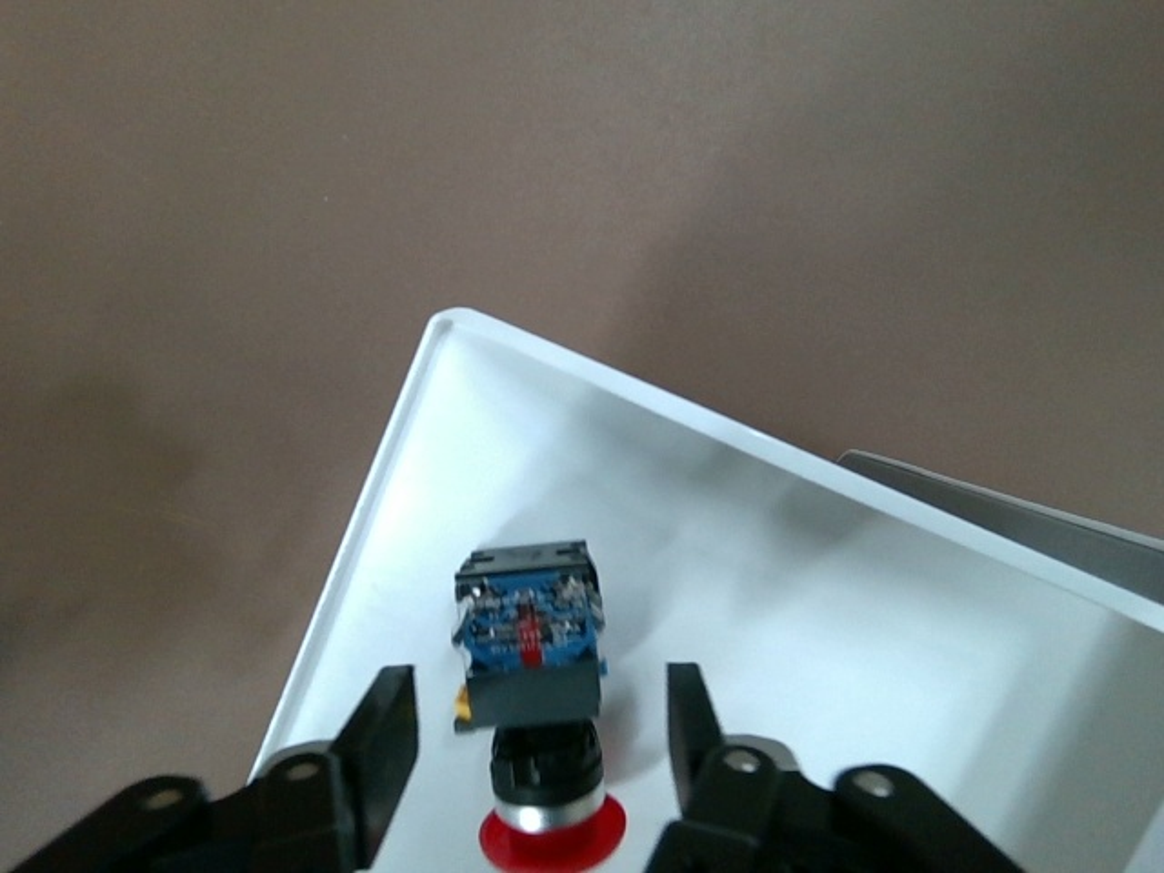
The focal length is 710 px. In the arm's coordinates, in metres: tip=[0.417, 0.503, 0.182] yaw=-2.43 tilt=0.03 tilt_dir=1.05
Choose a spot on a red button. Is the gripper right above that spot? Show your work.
Red button: at (531, 659)
Going straight down, the gripper lands at: (542, 680)
Gap right in the image ≈ -0.003 m
Gap up in the image ≈ 0.004 m
Image right, in the arm's axes = (cos(yaw), sin(yaw)) = (cos(-2.43), sin(-2.43)) = (-0.757, -0.653)
Image up, in the arm's axes = (-sin(yaw), cos(yaw)) = (0.653, -0.757)
Move = gap right · image right + gap up · image up = -0.003 · (-0.757, -0.653) + 0.004 · (0.653, -0.757) = (0.005, -0.001) m
New position = tip + move = (0.417, 0.503) + (0.005, -0.001) = (0.422, 0.502) m
Length of the move = √(0.005² + (-0.001)²) = 0.005 m
Lined up (within 0.02 m)? 0.005 < 0.02, so yes
